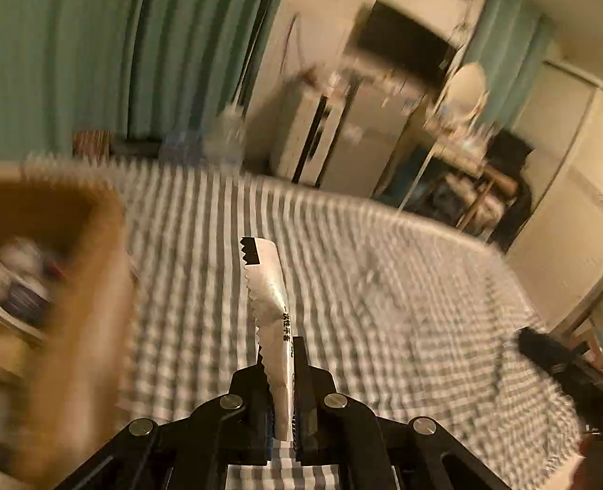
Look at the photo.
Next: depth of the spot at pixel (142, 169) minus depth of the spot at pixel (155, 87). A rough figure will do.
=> About -1.2 m
